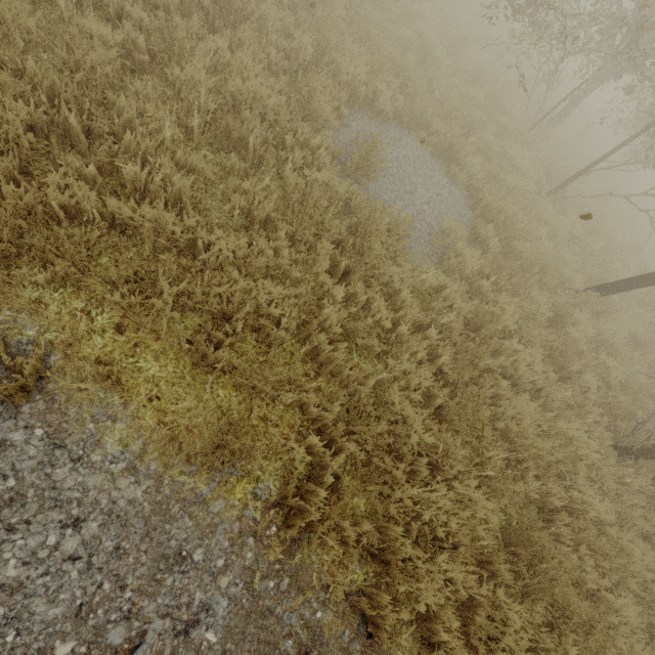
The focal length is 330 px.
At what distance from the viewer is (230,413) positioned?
280 cm

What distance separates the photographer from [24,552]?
1.93 m

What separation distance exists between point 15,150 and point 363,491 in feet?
13.3

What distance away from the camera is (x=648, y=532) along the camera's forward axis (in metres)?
5.06

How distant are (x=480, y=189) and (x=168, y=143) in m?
6.48

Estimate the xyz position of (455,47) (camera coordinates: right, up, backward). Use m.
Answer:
(3.95, 8.61, -10.07)

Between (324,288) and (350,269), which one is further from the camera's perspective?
(350,269)

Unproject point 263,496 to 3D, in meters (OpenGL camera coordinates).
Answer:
(-0.53, -1.40, -2.70)

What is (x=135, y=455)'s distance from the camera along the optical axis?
2381mm

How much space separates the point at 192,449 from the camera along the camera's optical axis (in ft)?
8.47

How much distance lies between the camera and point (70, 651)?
1868 millimetres

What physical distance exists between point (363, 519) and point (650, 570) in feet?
15.0

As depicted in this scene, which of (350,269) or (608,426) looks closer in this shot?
(350,269)

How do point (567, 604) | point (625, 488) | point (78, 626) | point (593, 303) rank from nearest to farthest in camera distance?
point (78, 626), point (567, 604), point (625, 488), point (593, 303)

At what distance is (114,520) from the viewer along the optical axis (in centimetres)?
218

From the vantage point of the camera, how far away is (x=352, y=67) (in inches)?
222

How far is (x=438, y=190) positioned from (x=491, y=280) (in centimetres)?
217

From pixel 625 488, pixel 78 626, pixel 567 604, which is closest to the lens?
pixel 78 626

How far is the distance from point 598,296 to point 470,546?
19.9 feet

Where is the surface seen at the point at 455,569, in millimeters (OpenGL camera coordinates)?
(1185, -2233, -3021)

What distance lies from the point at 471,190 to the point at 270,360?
6581 millimetres

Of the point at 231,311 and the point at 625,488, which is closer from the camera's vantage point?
the point at 231,311

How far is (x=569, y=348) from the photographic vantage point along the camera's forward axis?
545 centimetres
